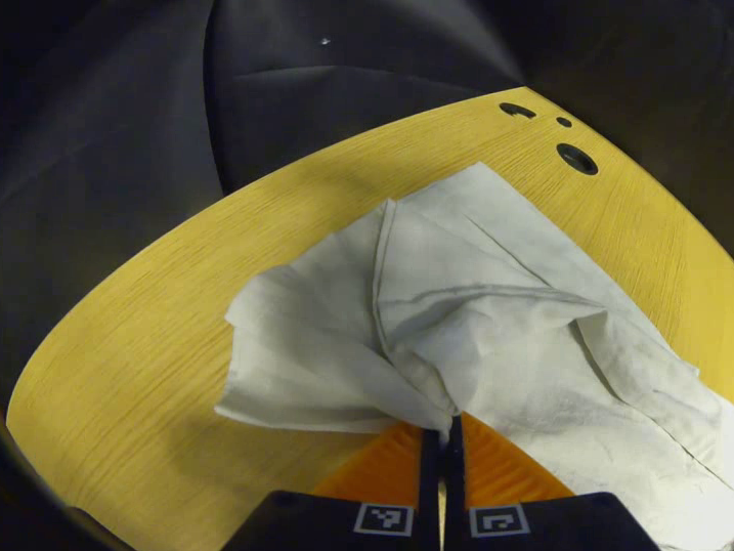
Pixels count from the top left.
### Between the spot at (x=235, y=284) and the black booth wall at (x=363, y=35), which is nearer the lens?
Closer: the spot at (x=235, y=284)

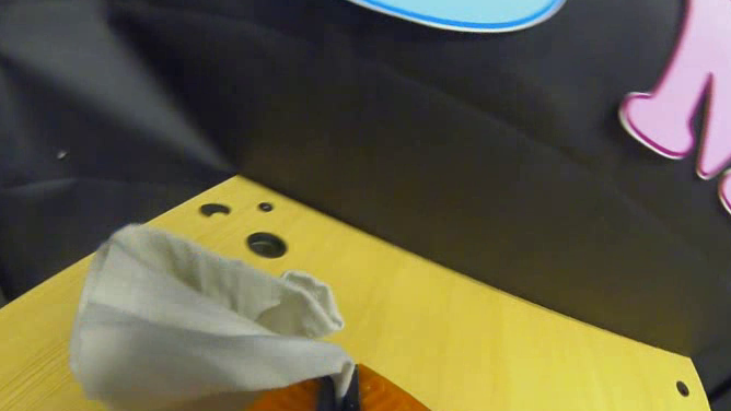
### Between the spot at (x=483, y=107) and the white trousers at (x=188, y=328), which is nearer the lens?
Closer: the white trousers at (x=188, y=328)

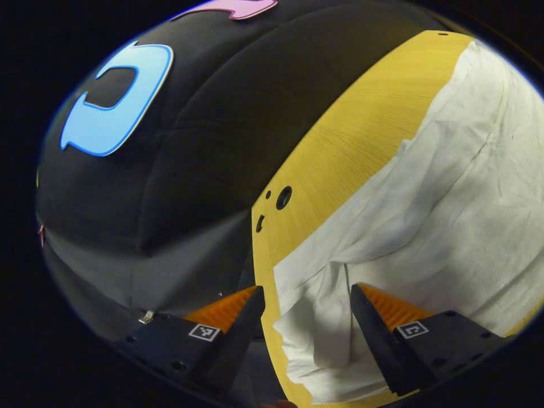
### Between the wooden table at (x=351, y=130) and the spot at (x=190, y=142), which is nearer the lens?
Closer: the wooden table at (x=351, y=130)

